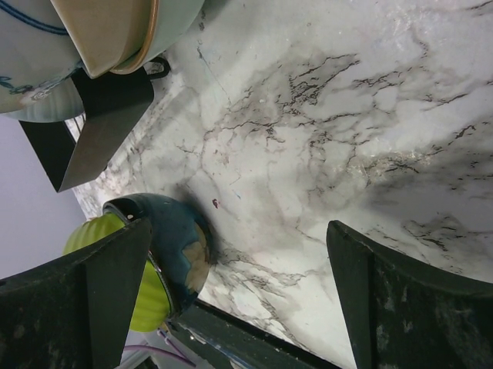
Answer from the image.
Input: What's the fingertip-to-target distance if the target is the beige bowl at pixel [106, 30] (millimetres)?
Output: 97 millimetres
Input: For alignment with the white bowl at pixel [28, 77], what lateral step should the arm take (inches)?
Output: Left 3.1 inches
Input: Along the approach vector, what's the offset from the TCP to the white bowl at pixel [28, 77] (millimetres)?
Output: 26 millimetres
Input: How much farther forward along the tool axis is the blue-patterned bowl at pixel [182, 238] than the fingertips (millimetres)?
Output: 47 millimetres
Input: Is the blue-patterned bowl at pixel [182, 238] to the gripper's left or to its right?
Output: Left
